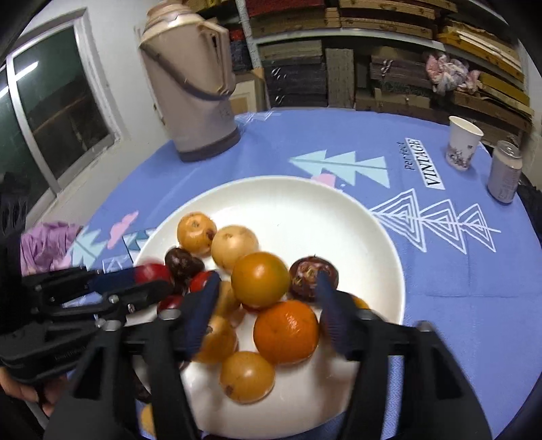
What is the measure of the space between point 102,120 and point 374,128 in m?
1.487

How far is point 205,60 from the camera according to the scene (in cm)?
29.3

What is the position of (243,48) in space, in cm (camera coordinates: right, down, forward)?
(-15.9, -113.1, 98.6)

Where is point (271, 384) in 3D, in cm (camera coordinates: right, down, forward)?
(0.3, 10.8, 10.9)

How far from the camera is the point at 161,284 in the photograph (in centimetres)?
13.3

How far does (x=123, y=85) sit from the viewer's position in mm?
880

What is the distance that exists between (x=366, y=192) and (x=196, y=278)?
22.5cm

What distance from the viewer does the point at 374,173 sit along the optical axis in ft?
0.899

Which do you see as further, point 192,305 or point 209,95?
point 209,95

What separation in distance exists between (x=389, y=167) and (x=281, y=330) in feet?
0.948

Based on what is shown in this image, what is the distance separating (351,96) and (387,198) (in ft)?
3.688

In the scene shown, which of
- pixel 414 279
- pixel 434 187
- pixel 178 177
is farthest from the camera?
pixel 178 177

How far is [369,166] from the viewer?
288mm

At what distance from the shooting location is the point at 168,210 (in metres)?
0.308

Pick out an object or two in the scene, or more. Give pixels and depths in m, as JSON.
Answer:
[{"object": "plate", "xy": [338, 233], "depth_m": 0.198}]

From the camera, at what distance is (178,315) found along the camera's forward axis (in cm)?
7.5

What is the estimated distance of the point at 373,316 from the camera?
0.242 feet

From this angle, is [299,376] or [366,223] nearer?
[299,376]
